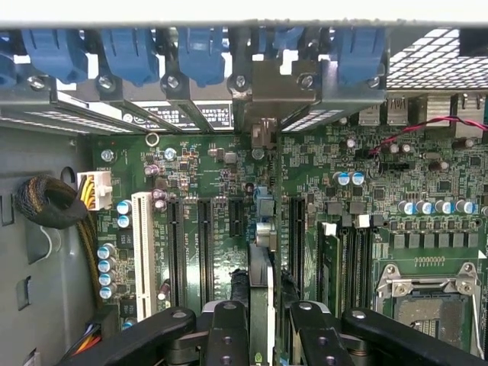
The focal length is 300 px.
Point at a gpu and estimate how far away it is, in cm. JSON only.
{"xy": [261, 293], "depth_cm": 13.2}
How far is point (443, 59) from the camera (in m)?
0.12
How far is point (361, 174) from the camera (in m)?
0.20
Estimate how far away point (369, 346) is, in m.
0.10
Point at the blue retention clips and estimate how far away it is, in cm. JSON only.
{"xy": [199, 53], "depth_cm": 7.7}
